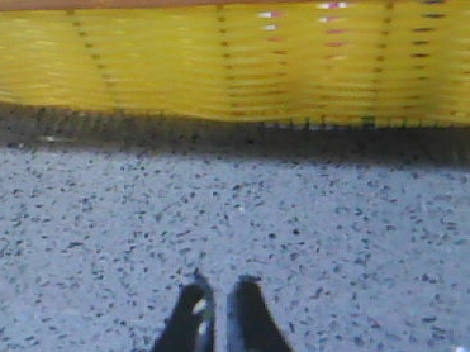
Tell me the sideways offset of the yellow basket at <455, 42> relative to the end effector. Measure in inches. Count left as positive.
-2.7

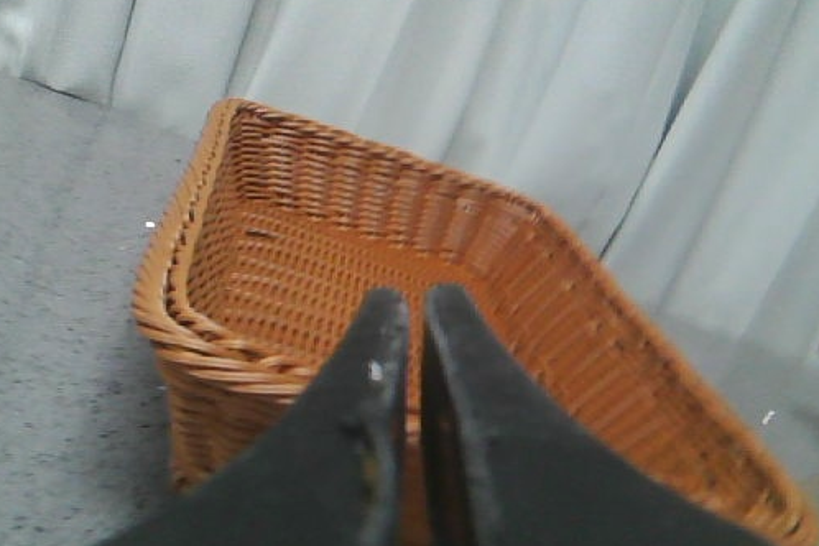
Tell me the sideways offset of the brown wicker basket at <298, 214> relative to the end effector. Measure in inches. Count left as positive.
2.7

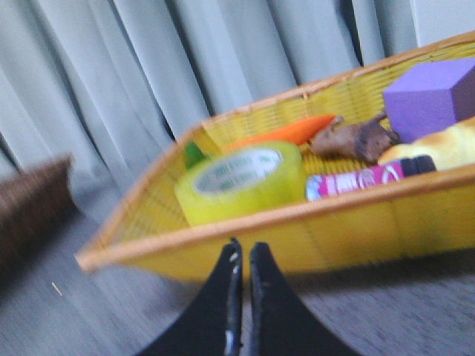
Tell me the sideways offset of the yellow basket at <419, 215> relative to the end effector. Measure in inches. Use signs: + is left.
-3.6

